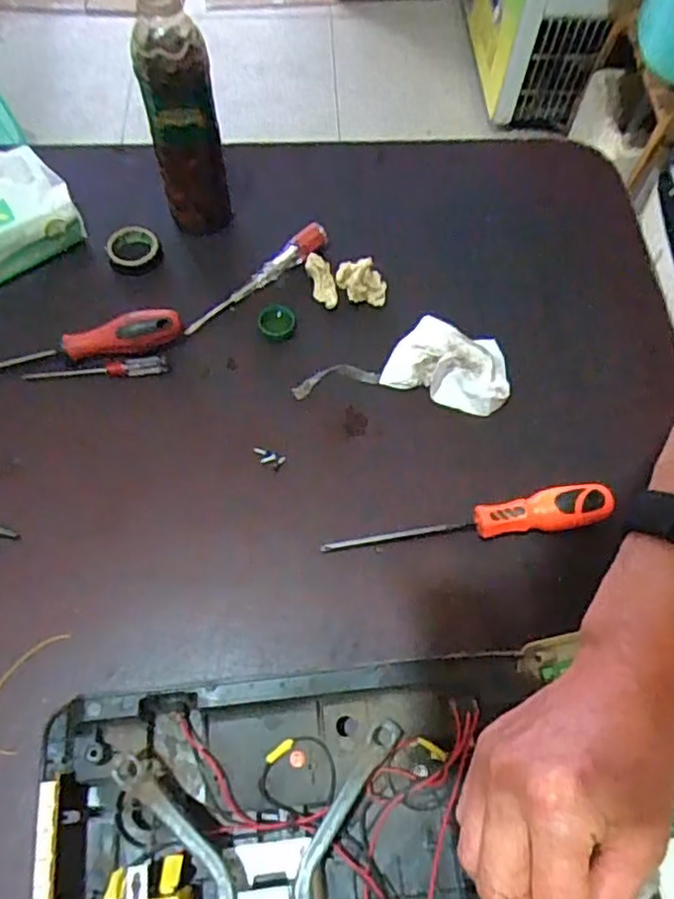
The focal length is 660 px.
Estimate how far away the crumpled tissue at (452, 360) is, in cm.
57.7
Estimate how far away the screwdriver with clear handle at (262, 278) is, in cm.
61.8
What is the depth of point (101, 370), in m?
0.57
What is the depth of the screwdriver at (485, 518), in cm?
50.8
